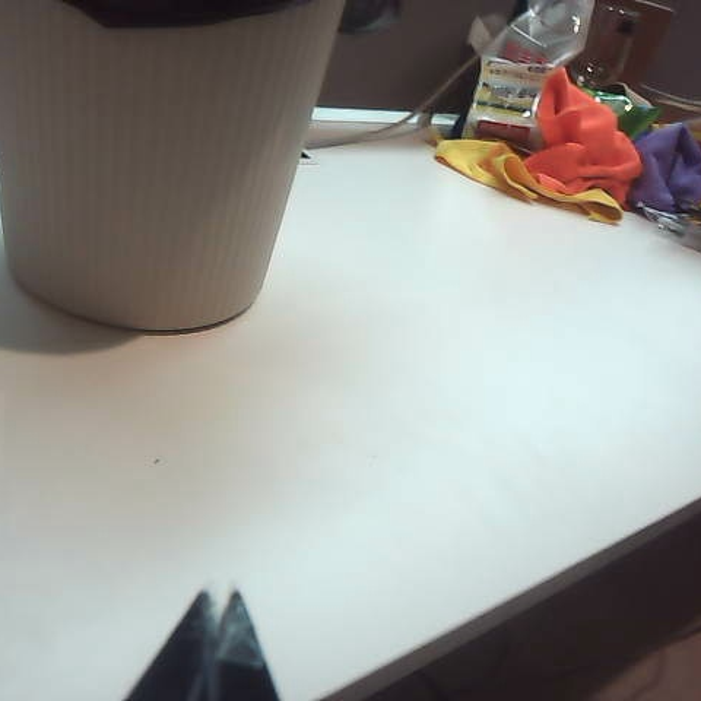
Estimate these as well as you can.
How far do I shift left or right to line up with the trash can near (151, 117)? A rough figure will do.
left 6 cm

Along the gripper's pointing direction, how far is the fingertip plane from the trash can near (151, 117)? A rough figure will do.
30 cm

